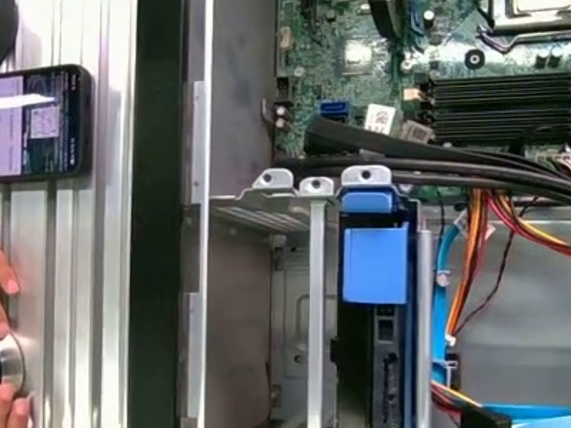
The range from the camera to the spot at pixel (249, 340) is 315 mm.
The spot at pixel (199, 323) and the spot at pixel (366, 32) are 231 mm apart.
Of the spot at pixel (199, 323) and the spot at pixel (366, 32), the one nearer the lens is the spot at pixel (199, 323).
Between the spot at pixel (406, 281) and the spot at pixel (22, 246), the one that comes first in depth is the spot at pixel (406, 281).
Looking through the camera, the spot at pixel (316, 241) is about 206 mm away.
The estimated depth of the spot at pixel (173, 151) from the camera is 204 mm.
Taking depth into account, the spot at pixel (249, 340) and the spot at pixel (22, 246) are 214 mm apart.
